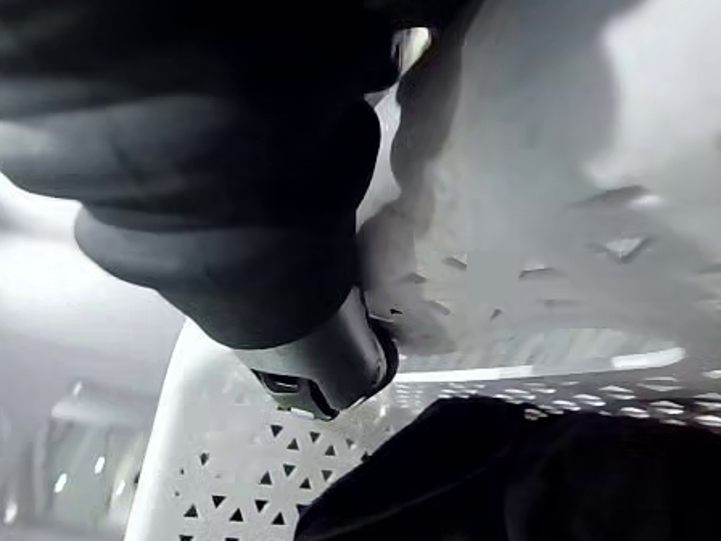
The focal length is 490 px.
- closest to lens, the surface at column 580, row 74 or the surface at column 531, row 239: the surface at column 580, row 74
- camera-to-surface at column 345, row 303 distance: 8.3 cm
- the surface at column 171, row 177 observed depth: 5.3 cm
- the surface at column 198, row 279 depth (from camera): 6.7 cm
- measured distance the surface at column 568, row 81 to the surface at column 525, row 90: 0.5 cm
